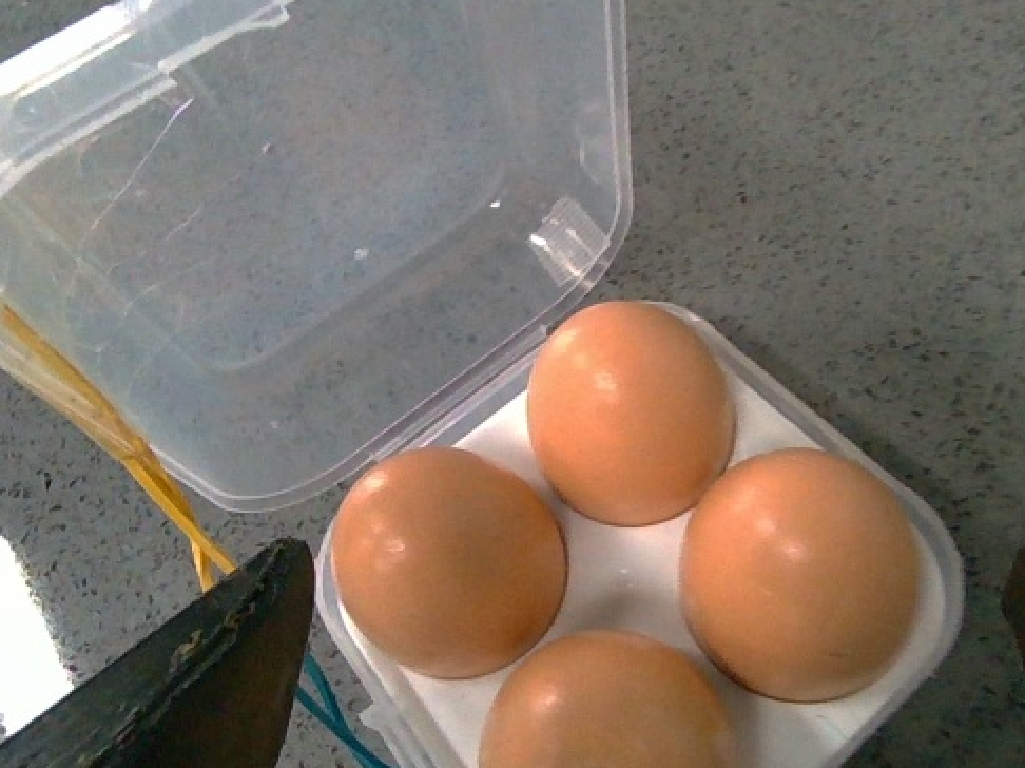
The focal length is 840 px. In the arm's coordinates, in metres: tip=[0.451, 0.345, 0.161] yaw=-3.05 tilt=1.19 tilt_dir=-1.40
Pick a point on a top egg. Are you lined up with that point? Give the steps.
Top egg: at (627, 391)
Where the gripper would land if lowered vertically: (669, 675)
Error right in the image: about -0.004 m
Error up in the image: about 0.052 m
Image right, in the arm's axes = (cos(yaw), sin(yaw)) = (cos(-3.05), sin(-3.05)) = (-0.996, -0.091)
Image up, in the arm's axes = (-sin(yaw), cos(yaw)) = (0.091, -0.996)
Move = error right * image right + error up * image up = -0.004 * (-0.996, -0.091) + 0.052 * (0.091, -0.996) = (0.009, -0.051) m
New position = tip + move = (0.451, 0.345) + (0.009, -0.051) = (0.460, 0.294) m
Distance to move = sqrt(0.009^2 + (-0.051)^2) = 0.052 m
Lined up (within 0.02 m)? 0.052 >= 0.02, so no
